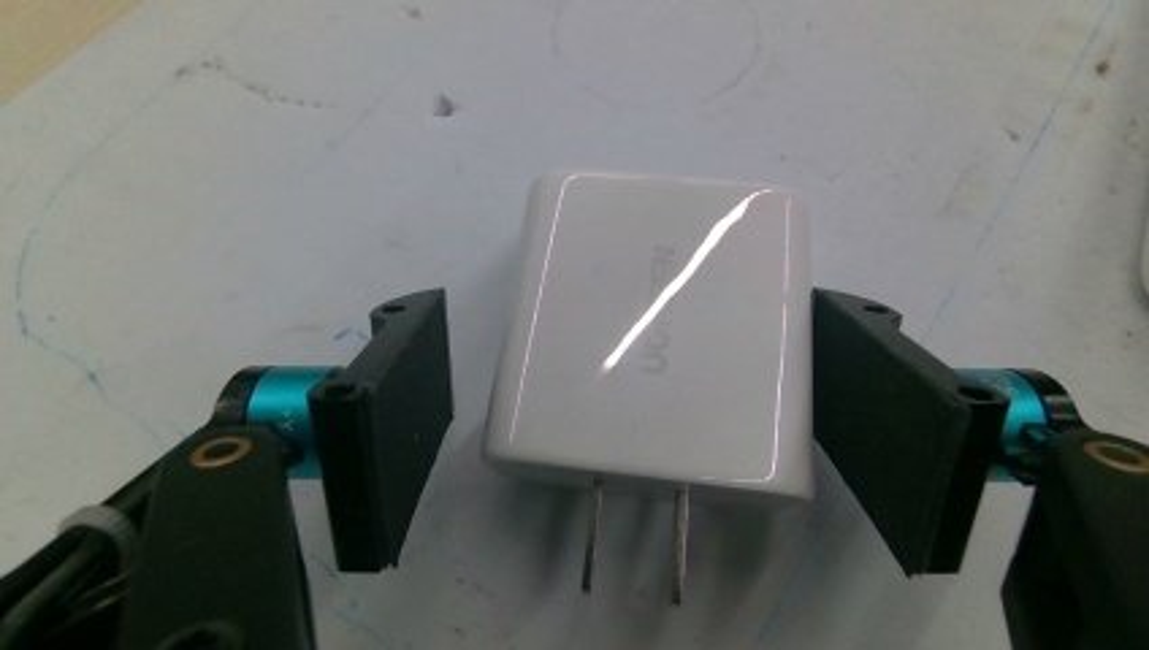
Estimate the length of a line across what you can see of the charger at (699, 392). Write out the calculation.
Real span ≈ 4.4 cm
Opposite edges: (496, 376), (809, 401)
Apparent span = sqrt((809 - 496)^2 + (401 - 376)^2) = 314 px
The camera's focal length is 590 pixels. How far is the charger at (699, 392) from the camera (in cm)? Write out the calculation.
Distance from the camera = focal length * real span / apparent span = 590 * 4.4 / 314 = 8.3 cm
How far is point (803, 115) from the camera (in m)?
0.131
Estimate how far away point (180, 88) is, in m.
0.144
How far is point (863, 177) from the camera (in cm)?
12.4
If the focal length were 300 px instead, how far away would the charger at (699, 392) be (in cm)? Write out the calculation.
Distance from the camera = focal length * real span / apparent span = 300 * 4.4 / 314 = 4.2 cm
